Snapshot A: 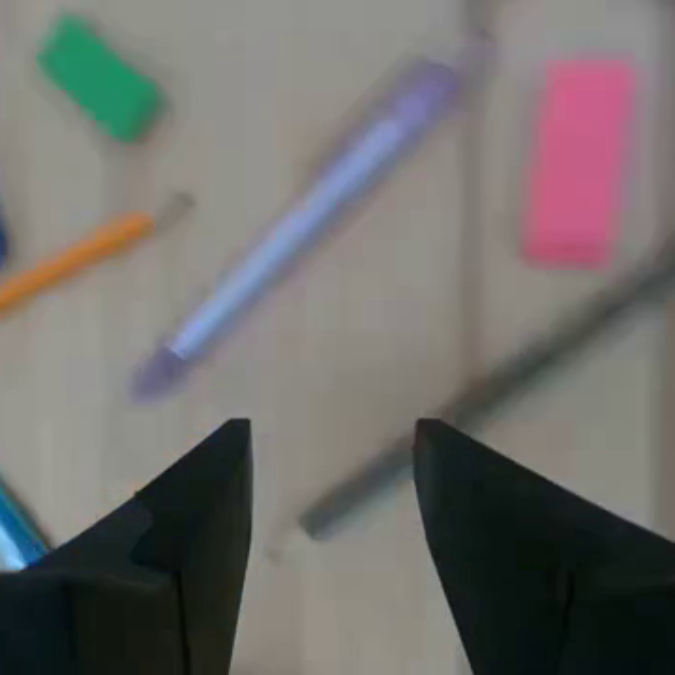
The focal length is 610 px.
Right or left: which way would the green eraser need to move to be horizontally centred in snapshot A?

Right.

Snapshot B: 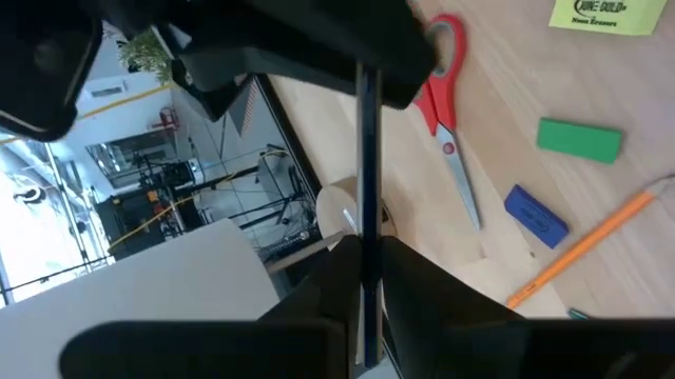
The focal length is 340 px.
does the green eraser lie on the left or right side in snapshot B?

Right.

